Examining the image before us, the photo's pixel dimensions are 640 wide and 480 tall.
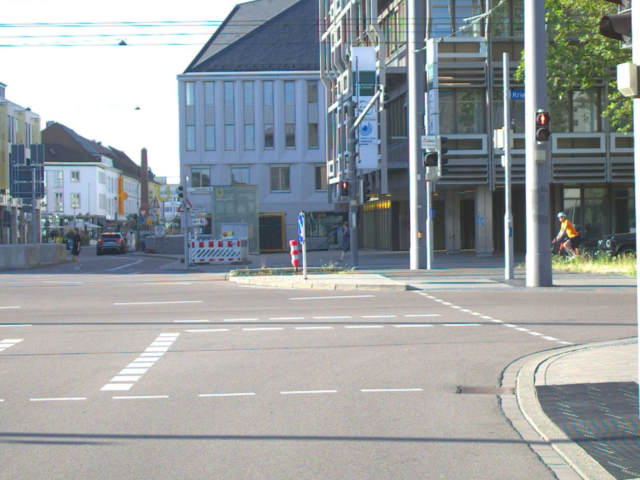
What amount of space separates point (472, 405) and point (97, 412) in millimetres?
2982

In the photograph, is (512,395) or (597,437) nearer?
(597,437)

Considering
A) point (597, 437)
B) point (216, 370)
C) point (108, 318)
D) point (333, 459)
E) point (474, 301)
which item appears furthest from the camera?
point (474, 301)

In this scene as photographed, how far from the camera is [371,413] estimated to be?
39.8ft

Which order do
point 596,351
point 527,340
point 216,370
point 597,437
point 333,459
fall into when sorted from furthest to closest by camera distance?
point 527,340 > point 596,351 > point 216,370 > point 597,437 > point 333,459

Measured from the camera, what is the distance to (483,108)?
7231 cm

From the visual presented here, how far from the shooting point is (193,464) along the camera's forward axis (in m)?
9.77

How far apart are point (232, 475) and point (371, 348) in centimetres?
887

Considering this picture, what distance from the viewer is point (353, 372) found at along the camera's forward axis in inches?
593

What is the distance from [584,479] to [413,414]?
9.48 feet

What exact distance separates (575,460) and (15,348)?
31.7 ft

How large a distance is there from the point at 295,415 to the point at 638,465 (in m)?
3.31

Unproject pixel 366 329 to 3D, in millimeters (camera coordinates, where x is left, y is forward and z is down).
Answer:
(-621, 20820, 1168)

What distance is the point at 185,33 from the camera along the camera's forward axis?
121 feet

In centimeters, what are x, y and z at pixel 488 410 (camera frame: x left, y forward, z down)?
(-131, 1226, 132)

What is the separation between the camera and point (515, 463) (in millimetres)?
9610

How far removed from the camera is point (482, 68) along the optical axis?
6653cm

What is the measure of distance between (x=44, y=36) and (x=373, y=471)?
93.9 ft

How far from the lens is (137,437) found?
10.8 meters

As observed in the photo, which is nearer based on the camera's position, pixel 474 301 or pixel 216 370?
pixel 216 370

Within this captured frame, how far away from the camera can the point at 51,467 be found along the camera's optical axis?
9534 millimetres

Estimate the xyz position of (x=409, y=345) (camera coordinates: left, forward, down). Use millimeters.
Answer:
(-1042, 18343, 1216)
